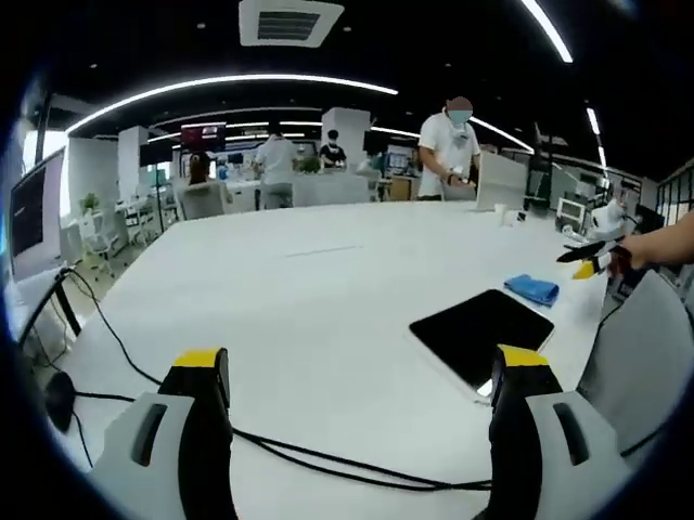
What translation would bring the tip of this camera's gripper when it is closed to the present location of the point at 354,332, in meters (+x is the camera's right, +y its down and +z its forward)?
(-0.001, 0.056, 0.192)

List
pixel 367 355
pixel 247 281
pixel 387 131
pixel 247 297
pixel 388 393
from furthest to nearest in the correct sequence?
pixel 387 131
pixel 247 281
pixel 247 297
pixel 367 355
pixel 388 393

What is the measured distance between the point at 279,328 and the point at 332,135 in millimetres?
4324

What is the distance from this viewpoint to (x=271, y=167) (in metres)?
2.17

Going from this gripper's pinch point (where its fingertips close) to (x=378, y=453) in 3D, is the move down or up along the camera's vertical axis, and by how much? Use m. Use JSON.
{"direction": "down", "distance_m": 0.128}

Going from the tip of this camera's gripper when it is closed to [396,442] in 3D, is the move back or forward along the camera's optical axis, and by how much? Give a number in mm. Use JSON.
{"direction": "forward", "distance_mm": 37}

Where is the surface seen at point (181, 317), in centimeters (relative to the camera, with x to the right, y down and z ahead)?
(-30.5, 10.6, 30.6)

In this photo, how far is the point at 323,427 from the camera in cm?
17.7

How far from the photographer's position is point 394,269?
51.0 cm

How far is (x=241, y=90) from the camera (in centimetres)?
334.9

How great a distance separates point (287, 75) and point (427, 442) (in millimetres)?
4450

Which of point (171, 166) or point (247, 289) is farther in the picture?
point (171, 166)

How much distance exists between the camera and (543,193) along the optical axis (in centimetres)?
134.3

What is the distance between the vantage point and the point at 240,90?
334.9 centimetres

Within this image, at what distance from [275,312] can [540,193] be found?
6.560ft

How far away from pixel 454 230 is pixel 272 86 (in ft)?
15.86

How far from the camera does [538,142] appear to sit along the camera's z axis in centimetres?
131.3

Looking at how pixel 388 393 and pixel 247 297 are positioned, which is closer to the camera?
pixel 388 393

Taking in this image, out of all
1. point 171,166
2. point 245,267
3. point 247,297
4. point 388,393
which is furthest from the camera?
point 171,166

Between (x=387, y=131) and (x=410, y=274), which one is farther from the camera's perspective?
(x=387, y=131)

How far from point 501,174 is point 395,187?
319.0 centimetres

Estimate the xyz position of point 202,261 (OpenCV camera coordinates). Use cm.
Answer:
(-42.3, 1.2, 52.9)

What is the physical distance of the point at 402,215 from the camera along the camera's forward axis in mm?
1039

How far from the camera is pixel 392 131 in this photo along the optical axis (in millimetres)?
5407

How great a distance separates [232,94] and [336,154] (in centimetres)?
276.9

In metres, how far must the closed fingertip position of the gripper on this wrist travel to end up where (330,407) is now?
0.13

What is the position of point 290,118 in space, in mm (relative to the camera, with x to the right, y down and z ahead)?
(-1756, -3663, 5114)
